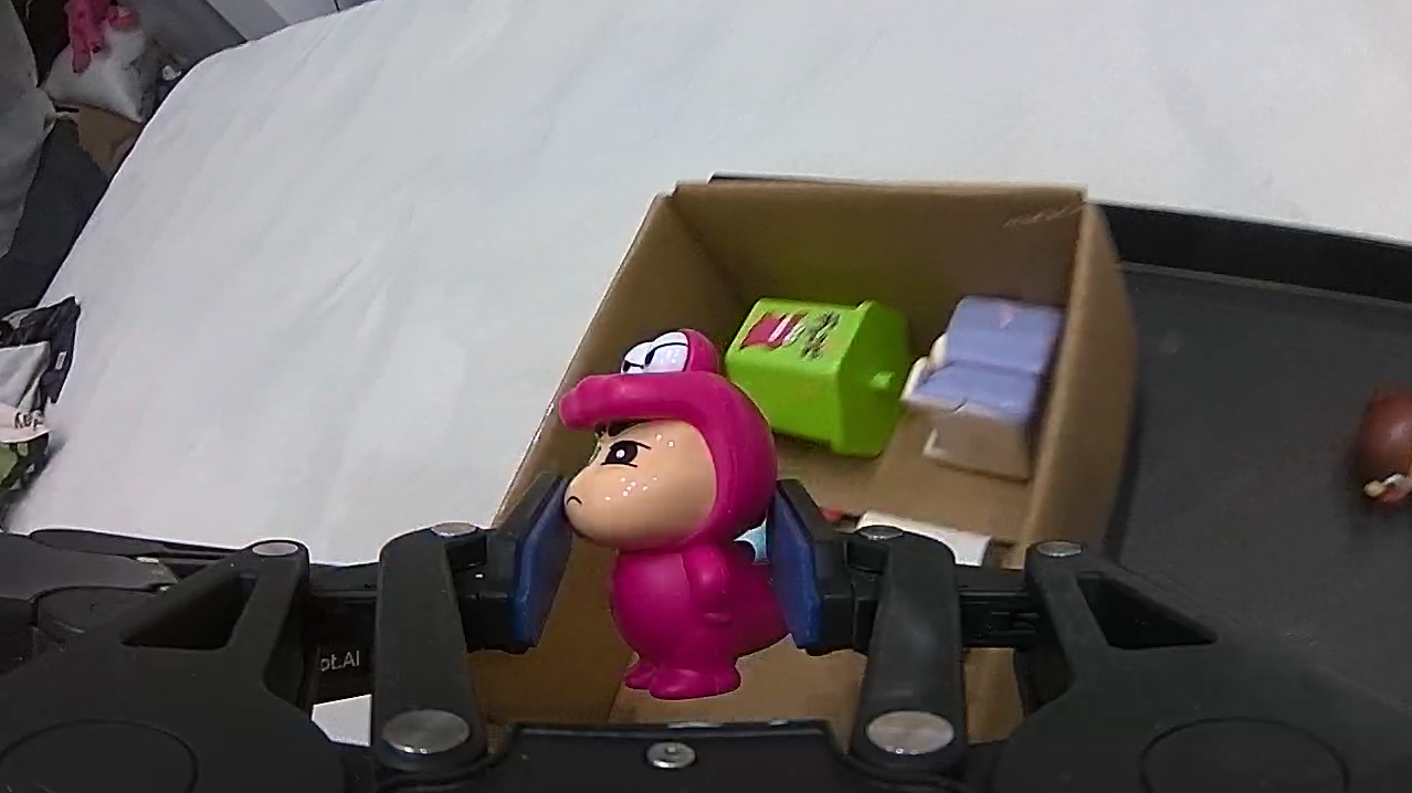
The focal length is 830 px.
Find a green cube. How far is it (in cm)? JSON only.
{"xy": [821, 372], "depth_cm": 26.4}
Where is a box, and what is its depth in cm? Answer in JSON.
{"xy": [710, 249], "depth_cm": 30.5}
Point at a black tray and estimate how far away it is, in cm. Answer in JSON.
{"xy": [1268, 332], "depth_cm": 24.1}
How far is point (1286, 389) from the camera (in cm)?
22.8
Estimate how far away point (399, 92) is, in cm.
71.3
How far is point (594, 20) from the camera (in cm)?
60.8
